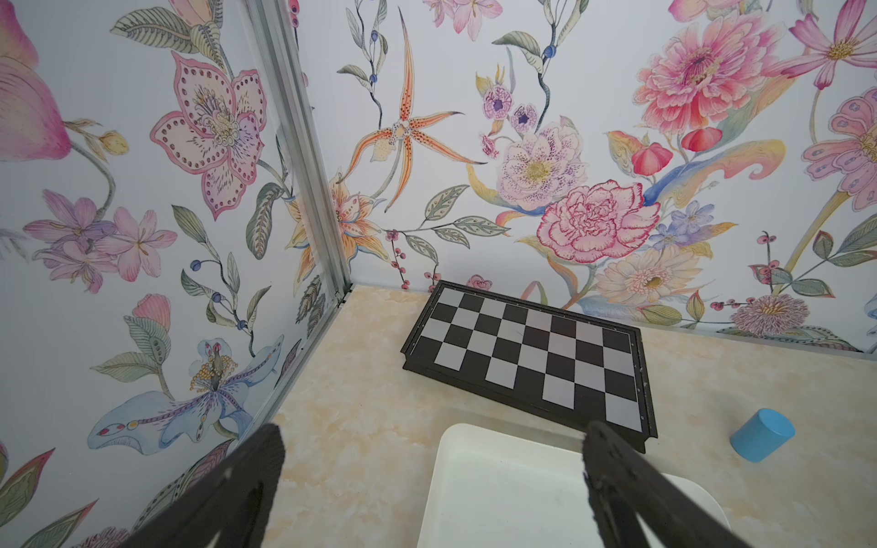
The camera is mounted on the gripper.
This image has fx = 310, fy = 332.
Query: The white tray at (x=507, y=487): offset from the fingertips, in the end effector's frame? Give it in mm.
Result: right by 79 millimetres, down by 262 millimetres, forward by 134 millimetres
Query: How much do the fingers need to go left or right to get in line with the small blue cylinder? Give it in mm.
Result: right by 350 millimetres
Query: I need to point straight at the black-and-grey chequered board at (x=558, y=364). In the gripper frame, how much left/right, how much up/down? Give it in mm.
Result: right by 165 millimetres, down by 204 millimetres
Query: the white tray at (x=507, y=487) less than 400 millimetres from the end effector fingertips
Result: yes
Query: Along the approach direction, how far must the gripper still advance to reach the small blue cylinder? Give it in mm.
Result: roughly 152 millimetres
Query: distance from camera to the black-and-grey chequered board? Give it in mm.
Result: roughly 409 millimetres
